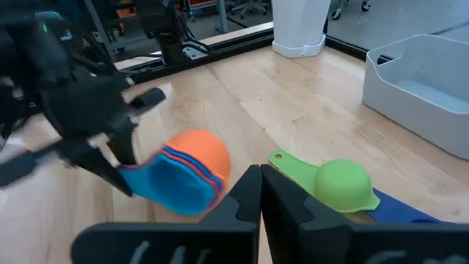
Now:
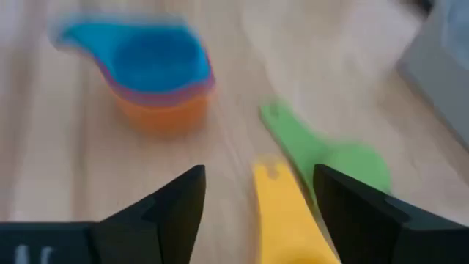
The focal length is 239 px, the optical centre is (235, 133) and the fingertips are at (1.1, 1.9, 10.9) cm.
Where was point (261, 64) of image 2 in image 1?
[262, 128]
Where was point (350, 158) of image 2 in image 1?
[336, 168]
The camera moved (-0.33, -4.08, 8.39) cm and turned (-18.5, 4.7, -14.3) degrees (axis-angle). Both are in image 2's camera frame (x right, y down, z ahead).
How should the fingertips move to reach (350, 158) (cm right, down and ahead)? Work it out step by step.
Match in image 1: (336, 168)
Lens distortion: small
Without the rotation = (336, 168) rotated by (18.5, -4.7, 14.3) degrees = (311, 112)
Parallax in y = 112 - 158 = -46 px
Pixels from centre = 112 - 133 = -21 px
Depth = (focal length * move down - pixels from centre * move ahead) / parallax = (239 * (-4.08) - (-21) * 8.39) / (-46) = (-975.12 - (-176.19)) / (-46) = -798.93 / (-46) = 17.4 cm
Right of the camera = (x - centre x) * depth / focal length = (350 - 235) * 17.4 / 239 = 8.4 cm
Down from the camera = (y - centre y) * depth / focal length = (158 - 133) * 17.4 / 239 = 1.8 cm
Offset = (right, down, depth) - fingertips = (8.4, 1.8, 17.4) - (1.1, 1.9, 10.9) = (7.3, -0.1, 6.5) cm
Is that point where the fingertips would close? no
